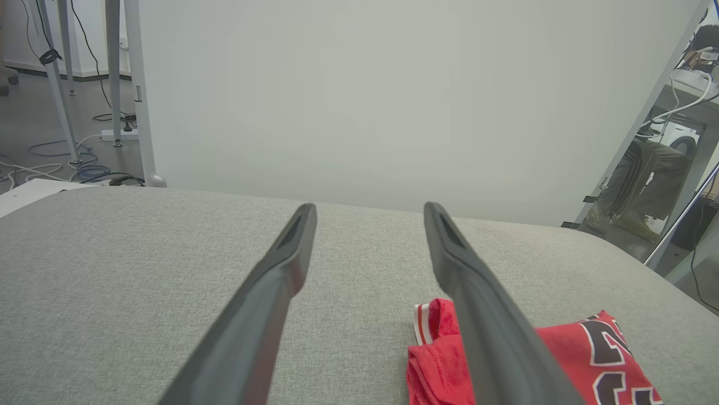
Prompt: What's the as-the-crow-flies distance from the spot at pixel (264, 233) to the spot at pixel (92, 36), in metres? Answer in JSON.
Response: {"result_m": 3.119}

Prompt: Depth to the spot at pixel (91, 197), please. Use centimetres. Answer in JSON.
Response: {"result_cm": 38.3}

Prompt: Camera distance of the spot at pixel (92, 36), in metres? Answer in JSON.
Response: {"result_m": 2.187}

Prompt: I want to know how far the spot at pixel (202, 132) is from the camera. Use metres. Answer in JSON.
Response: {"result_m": 0.641}

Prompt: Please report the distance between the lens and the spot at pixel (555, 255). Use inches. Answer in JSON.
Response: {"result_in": 18.4}

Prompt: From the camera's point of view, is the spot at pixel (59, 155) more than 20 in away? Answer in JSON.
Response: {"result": true}

